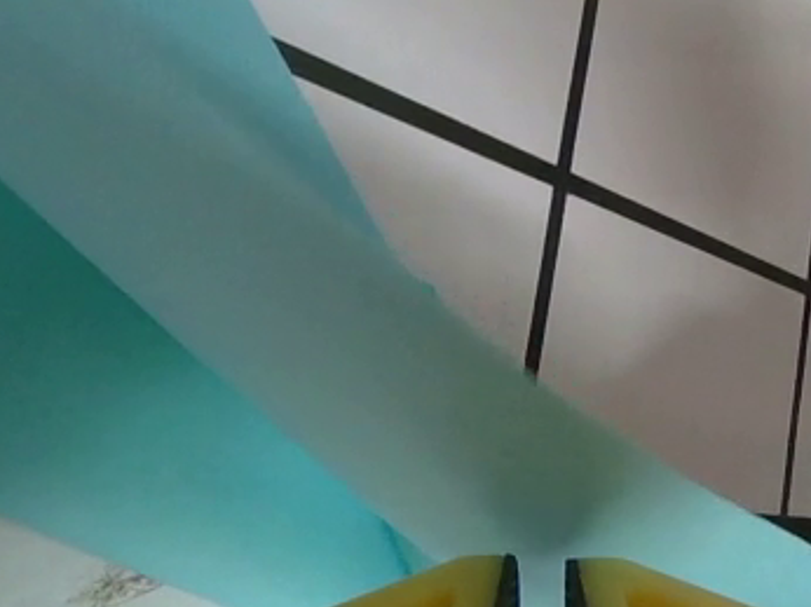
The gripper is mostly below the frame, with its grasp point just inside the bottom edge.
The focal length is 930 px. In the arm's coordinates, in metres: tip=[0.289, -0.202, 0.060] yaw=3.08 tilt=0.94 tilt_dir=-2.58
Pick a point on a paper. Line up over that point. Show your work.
Paper: at (108, 120)
Where the gripper would land: (274, 516)
Error right in the image ≈ -0.025 m
Error up in the image ≈ 0.051 m
Image right, in the arm's axes = (cos(yaw), sin(yaw)) = (cos(3.08), sin(3.08)) = (-0.998, 0.062)
Image up, in the arm's axes = (-sin(yaw), cos(yaw)) = (-0.062, -0.998)
Move = error right * image right + error up * image up = -0.025 * (-0.998, 0.062) + 0.051 * (-0.062, -0.998) = (0.022, -0.052) m
New position = tip + move = (0.289, -0.202) + (0.022, -0.052) = (0.311, -0.254) m
Distance to move = sqrt(0.022^2 + (-0.052)^2) = 0.056 m
Lined up already (within 0.02 m)? 0.056 >= 0.02, so no
